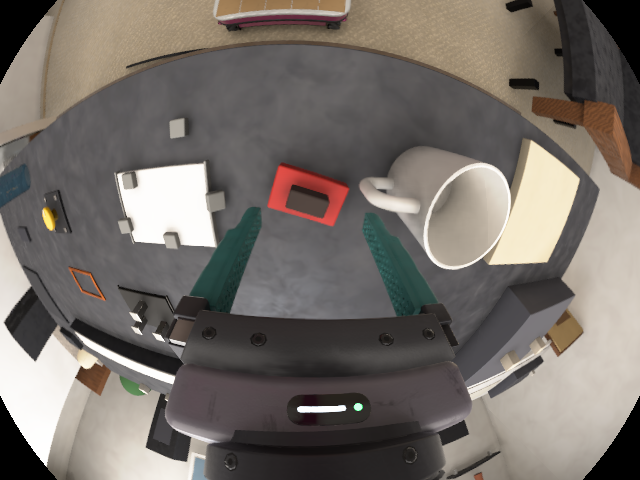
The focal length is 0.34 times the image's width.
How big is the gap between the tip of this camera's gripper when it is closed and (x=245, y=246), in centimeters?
6.5

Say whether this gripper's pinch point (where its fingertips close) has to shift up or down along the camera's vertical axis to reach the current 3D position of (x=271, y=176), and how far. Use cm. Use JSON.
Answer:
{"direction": "up", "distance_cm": 4.7}

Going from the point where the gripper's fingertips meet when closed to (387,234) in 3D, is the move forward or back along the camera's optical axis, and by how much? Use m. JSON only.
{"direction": "back", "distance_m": 0.033}

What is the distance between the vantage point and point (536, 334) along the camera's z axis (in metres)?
0.323

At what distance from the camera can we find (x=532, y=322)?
0.268 meters

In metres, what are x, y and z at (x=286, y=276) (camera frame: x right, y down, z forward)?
(-0.043, 0.047, 0.272)

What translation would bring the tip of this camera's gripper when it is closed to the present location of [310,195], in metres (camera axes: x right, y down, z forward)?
(-0.003, -0.021, 0.013)

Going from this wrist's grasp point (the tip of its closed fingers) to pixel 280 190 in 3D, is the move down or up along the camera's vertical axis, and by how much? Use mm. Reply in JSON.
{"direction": "up", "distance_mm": 30}

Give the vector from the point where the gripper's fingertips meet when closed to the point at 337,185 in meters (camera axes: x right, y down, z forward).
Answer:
(0.022, -0.034, 0.028)

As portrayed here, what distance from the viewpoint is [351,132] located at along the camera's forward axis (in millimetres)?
186

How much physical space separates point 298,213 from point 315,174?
4.1cm

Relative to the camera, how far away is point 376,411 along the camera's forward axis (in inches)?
1.46

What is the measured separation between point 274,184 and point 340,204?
0.216 ft

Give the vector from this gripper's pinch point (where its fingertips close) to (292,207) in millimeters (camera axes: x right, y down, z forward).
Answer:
(-18, -12, 16)

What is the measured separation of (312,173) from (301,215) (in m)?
0.043

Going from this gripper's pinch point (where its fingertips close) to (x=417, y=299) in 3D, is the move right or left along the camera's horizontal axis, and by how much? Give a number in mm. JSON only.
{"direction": "right", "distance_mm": 49}

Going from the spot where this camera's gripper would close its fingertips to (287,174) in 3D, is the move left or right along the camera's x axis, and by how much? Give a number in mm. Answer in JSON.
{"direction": "left", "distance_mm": 24}

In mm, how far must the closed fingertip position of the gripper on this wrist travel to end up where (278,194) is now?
52

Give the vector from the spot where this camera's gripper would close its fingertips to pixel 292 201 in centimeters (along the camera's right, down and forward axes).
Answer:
(-1.8, -1.6, 1.3)

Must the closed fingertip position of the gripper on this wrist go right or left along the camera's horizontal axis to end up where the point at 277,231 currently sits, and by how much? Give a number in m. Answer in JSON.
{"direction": "left", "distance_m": 0.042}
